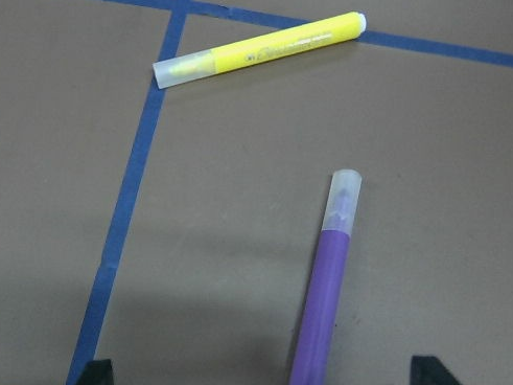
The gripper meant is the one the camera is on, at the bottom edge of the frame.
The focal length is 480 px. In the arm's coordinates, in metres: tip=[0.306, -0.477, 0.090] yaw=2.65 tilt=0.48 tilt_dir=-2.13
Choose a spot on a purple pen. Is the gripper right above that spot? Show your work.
Purple pen: at (309, 364)
Spot straight below the gripper: (243, 372)
Offset right in the image: about 0.031 m
Offset up in the image: about 0.003 m
Image right, in the arm's axes = (cos(yaw), sin(yaw)) = (cos(2.65), sin(2.65)) = (-0.882, 0.472)
Image up, in the arm's axes = (-sin(yaw), cos(yaw)) = (-0.472, -0.882)
Move = offset right * image right + offset up * image up = 0.031 * (-0.882, 0.472) + 0.003 * (-0.472, -0.882) = (-0.029, 0.012) m
Target = tip + move = (0.306, -0.477) + (-0.029, 0.012) = (0.277, -0.465) m
Length of the move = sqrt((-0.029)^2 + 0.012^2) = 0.031 m
Lined up (within 0.02 m)? 0.031 >= 0.02, so no
